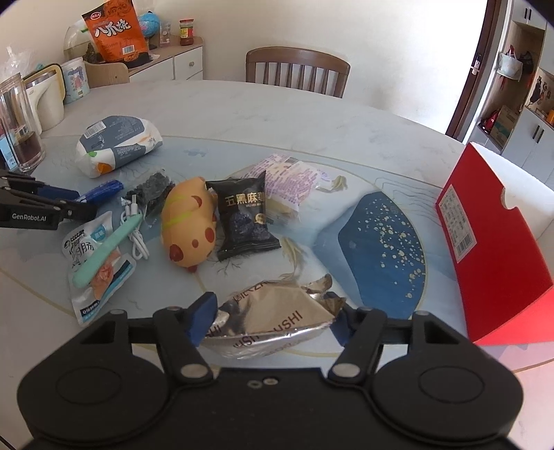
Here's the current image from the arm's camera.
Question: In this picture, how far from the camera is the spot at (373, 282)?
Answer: 22.2 cm

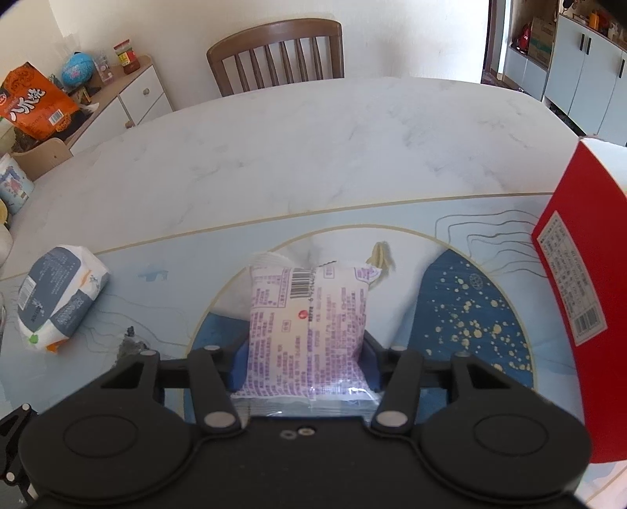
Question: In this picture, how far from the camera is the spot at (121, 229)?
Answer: 28.6 cm

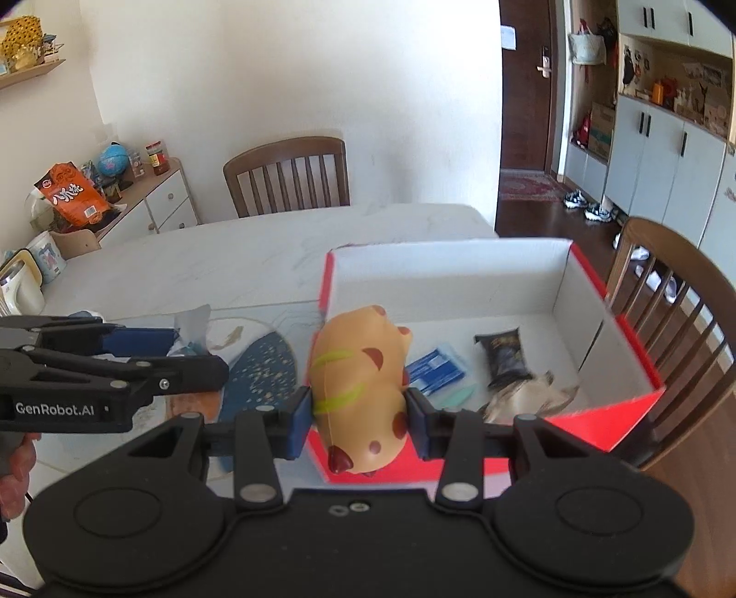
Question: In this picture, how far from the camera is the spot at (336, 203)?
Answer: 129.2 cm

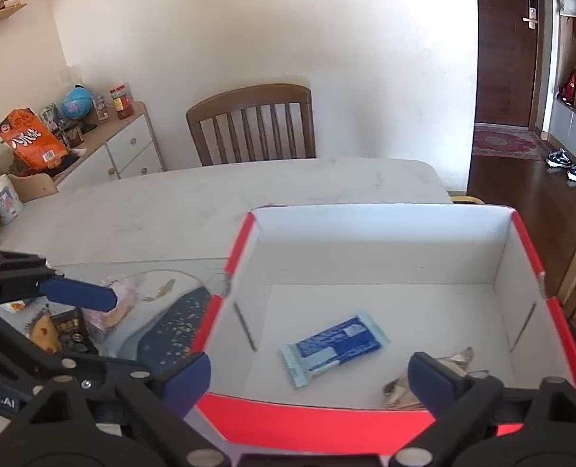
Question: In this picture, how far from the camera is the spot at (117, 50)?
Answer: 119.5 cm

